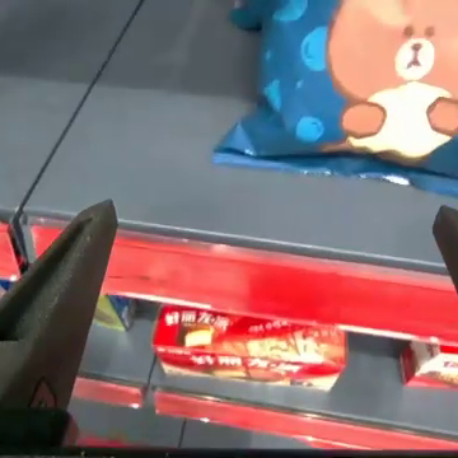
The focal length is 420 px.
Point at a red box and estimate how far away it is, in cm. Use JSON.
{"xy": [251, 346], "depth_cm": 52.4}
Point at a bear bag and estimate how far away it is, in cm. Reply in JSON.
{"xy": [417, 76], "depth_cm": 21.0}
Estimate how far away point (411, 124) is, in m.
0.222
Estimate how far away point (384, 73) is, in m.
0.212
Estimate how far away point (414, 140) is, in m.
0.228
